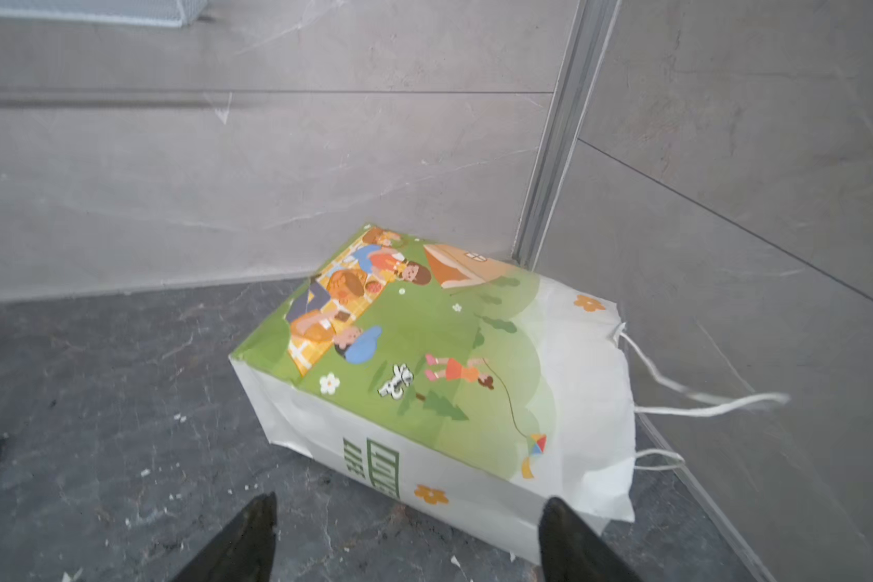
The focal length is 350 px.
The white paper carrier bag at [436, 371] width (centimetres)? The white paper carrier bag at [436, 371] is roughly 26.2 cm across.
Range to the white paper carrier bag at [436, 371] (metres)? The white paper carrier bag at [436, 371] lies at roughly 0.243 m from the camera.
